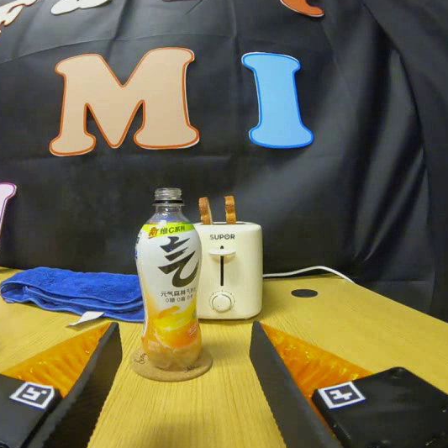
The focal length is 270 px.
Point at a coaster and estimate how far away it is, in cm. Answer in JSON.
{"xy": [139, 361], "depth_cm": 25.4}
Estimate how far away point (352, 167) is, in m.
0.573
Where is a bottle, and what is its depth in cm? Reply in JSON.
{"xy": [169, 243], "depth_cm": 22.3}
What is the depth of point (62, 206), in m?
0.631
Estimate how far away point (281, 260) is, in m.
0.615
